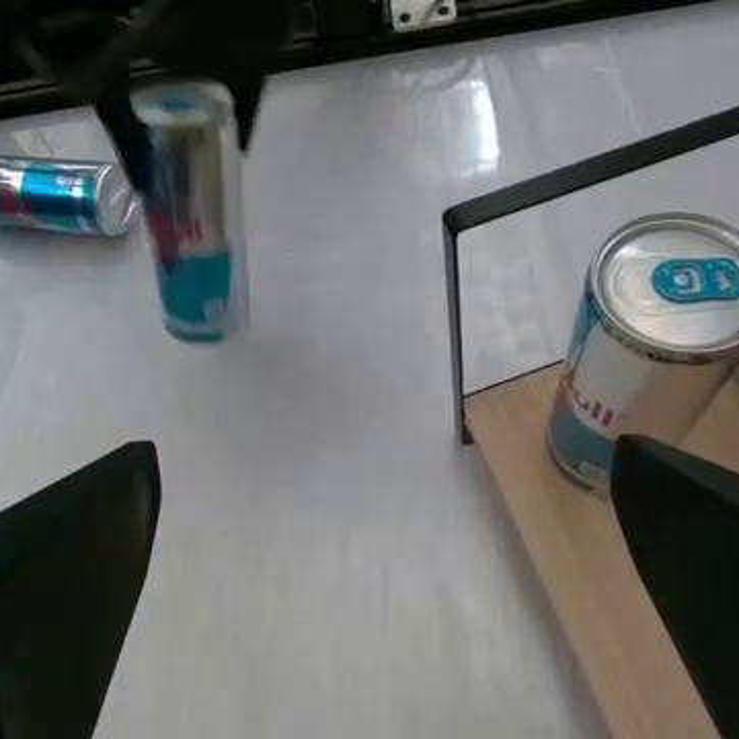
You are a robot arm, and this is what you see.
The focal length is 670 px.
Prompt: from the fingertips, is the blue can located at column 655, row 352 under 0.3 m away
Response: yes

